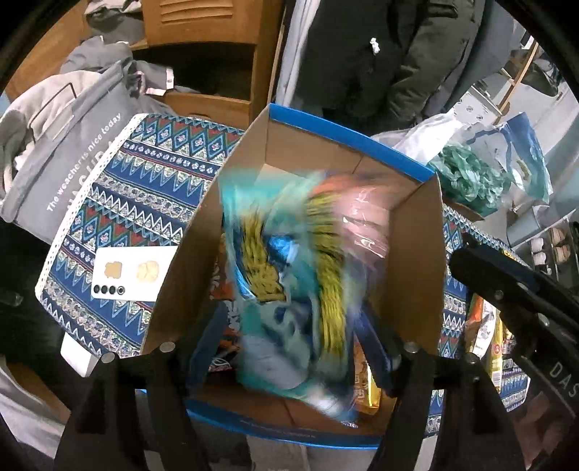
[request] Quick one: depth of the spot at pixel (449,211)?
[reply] Approx. 33.5 cm
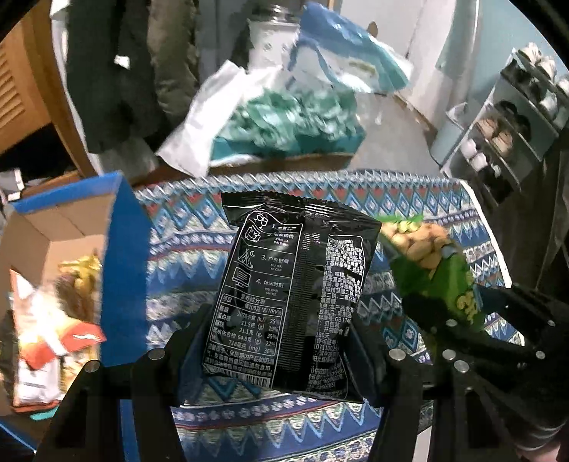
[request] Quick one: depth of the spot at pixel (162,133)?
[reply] Approx. 45.5 cm
